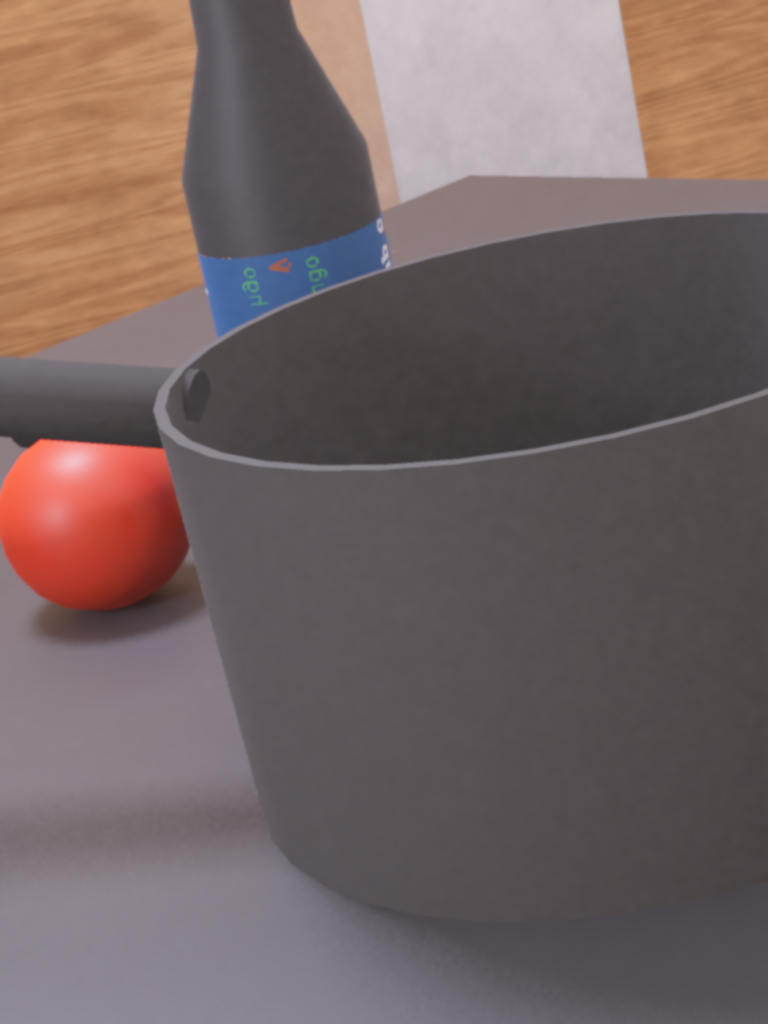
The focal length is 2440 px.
the surface at (97, 173) distance from lens = 3.20 m
depth reading for the surface at (373, 774) = 0.57 m
greater camera distance (the surface at (259, 496), the surface at (267, 70)) = the surface at (267, 70)
the surface at (249, 170) distance from viewpoint = 0.74 m
